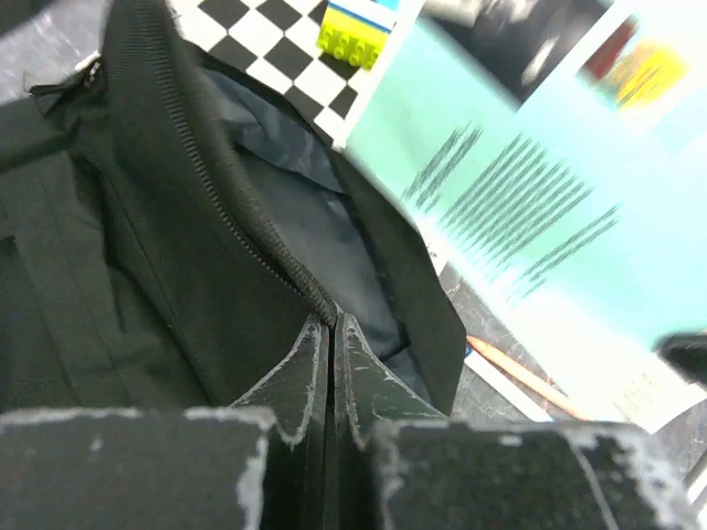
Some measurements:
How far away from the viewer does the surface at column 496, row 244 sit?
21.9 centimeters or so.

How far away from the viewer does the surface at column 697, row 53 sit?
15.0 centimeters or so.

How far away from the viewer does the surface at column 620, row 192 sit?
17.9 centimeters or so.

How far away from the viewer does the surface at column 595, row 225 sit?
18.9 centimeters or so.

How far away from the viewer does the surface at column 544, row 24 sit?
17.2 centimeters or so.

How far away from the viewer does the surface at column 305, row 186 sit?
38.2 centimeters or so.

